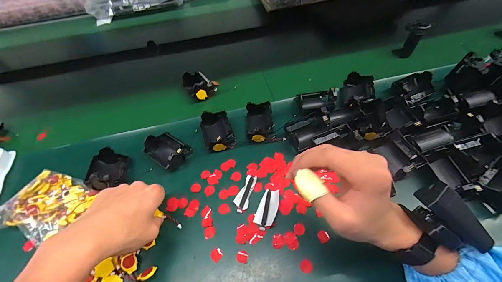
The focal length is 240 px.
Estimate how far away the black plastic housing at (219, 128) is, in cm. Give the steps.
Opposite edges: (208, 111), (219, 151)
Physical span ~ 7.7 cm
Apparent span = sqrt((219 - 208)**2 + (151 - 111)**2) = 41 px
Depth = focal length * physical span / apparent span = 240 * 7.7 / 41 = 45.1 cm
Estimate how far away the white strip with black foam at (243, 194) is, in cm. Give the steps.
Opposite edges: (250, 175), (238, 212)
Physical span ~ 6.2 cm
Apparent span = sqrt((250 - 238)**2 + (212 - 175)**2) = 39 px
Depth = focal length * physical span / apparent span = 240 * 6.2 / 39 = 38.2 cm
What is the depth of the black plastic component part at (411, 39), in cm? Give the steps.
Opposite edges: (422, 22), (397, 57)
Physical span ~ 10.7 cm
Apparent span = sqrt((422 - 397)**2 + (57 - 22)**2) = 43 px
Depth = focal length * physical span / apparent span = 240 * 10.7 / 43 = 59.7 cm
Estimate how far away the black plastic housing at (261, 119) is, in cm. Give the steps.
Opposite edges: (261, 103), (260, 142)
Physical span ~ 7.4 cm
Apparent span = sqrt((261 - 260)**2 + (142 - 103)**2) = 39 px
Depth = focal length * physical span / apparent span = 240 * 7.4 / 39 = 45.5 cm
